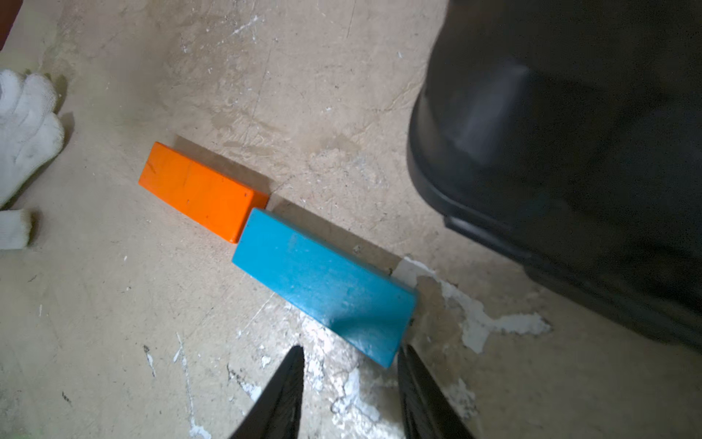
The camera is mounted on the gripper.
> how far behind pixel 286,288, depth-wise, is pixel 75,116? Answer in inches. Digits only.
4.3
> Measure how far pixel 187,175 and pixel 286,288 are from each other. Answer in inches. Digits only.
3.6
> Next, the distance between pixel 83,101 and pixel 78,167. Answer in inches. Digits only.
2.3
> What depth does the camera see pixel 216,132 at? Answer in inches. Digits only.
6.5
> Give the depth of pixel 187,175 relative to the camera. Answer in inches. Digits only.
5.8
